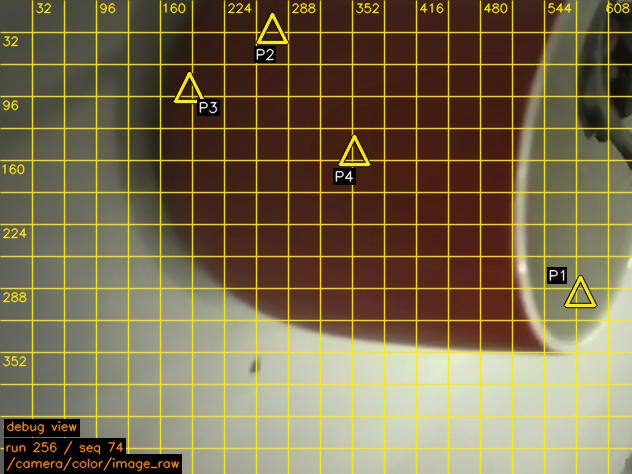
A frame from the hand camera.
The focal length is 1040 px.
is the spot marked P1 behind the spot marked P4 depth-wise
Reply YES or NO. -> YES
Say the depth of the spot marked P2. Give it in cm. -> 21.0 cm
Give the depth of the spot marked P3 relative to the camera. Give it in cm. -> 22.0 cm
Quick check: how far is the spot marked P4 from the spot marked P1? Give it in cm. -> 7.1 cm
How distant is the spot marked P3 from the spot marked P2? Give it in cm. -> 2.3 cm
